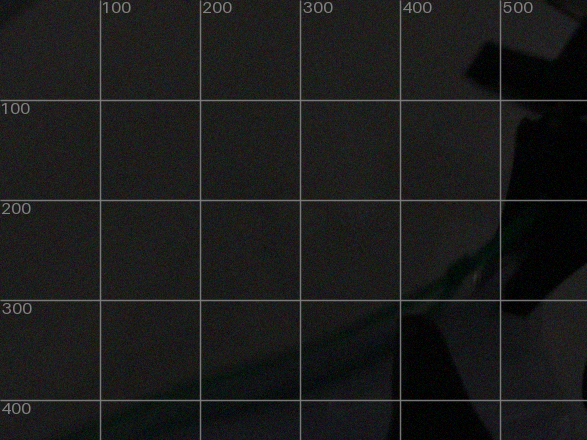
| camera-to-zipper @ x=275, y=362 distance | 13.8 inches |
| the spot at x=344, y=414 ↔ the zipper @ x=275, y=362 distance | 2.0 inches |
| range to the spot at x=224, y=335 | 13.7 inches |
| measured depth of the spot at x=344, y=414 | 13.5 inches |
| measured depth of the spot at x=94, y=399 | 12.3 inches |
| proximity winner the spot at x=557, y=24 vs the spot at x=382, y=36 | the spot at x=382, y=36 |
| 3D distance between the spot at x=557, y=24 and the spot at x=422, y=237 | 14.4 inches |
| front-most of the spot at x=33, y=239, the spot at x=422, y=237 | the spot at x=33, y=239 |
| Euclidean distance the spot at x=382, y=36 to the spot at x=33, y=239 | 13.9 inches |
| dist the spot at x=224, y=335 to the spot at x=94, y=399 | 3.2 inches |
